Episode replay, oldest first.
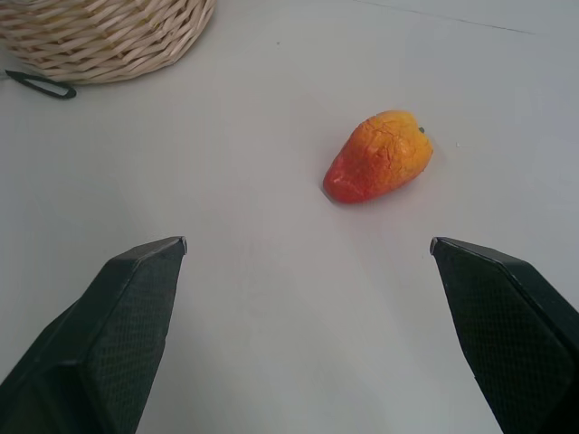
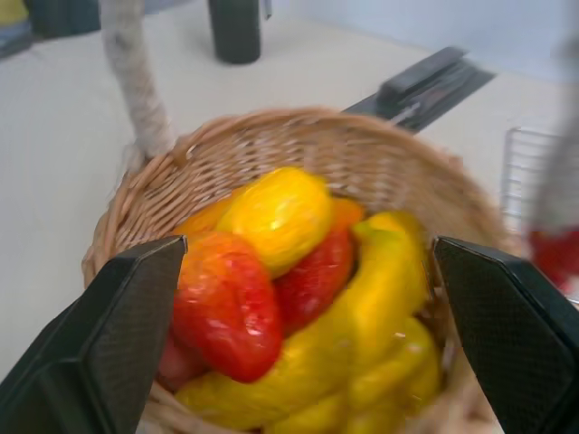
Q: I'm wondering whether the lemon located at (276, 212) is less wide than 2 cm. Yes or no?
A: no
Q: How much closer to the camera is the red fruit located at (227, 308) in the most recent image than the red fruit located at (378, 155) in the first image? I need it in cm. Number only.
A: 6.1
